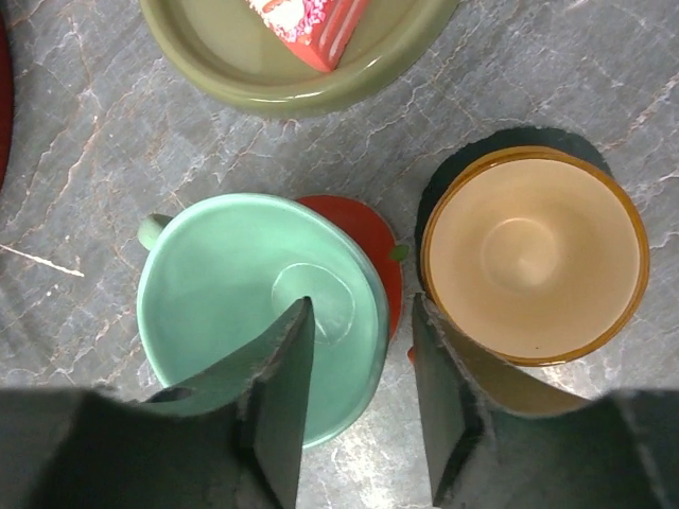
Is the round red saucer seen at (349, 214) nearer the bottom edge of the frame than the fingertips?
No.
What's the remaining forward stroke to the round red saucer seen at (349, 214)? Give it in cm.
6.6 cm.
